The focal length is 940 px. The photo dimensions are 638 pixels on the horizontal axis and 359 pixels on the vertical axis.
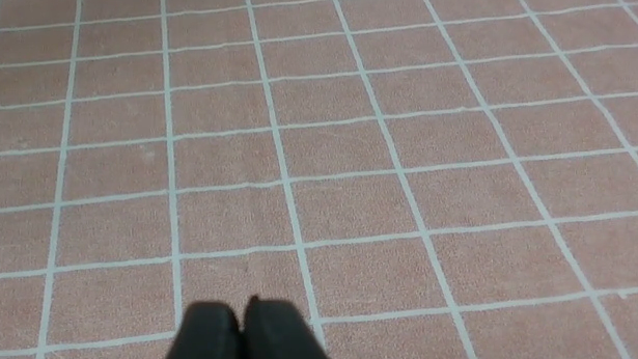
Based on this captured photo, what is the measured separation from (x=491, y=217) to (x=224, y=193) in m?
0.11

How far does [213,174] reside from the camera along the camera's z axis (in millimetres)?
412

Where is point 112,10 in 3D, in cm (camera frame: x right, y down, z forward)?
(-11.8, -9.7, 52.8)

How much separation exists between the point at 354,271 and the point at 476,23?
197 mm

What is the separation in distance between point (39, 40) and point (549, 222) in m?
0.29

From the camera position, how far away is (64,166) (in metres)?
0.42

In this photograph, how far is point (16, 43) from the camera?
502mm

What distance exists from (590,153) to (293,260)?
0.14 metres

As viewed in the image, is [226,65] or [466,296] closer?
[466,296]

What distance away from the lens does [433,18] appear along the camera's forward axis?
0.51 meters

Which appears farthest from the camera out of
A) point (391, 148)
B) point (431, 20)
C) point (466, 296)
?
point (431, 20)

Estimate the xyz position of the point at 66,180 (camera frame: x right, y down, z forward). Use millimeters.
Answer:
(-112, 1, 411)

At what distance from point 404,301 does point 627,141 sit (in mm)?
140

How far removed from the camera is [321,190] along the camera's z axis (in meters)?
0.40

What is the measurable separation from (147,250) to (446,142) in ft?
0.47

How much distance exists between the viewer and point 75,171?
0.41 metres

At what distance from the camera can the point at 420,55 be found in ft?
1.59

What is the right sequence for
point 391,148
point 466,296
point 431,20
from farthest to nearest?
point 431,20 → point 391,148 → point 466,296

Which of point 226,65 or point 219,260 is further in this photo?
point 226,65

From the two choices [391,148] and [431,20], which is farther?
[431,20]

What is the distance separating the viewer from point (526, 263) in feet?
1.21

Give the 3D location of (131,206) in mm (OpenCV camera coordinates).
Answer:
(-80, 12, 396)

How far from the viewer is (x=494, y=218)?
38.9 cm
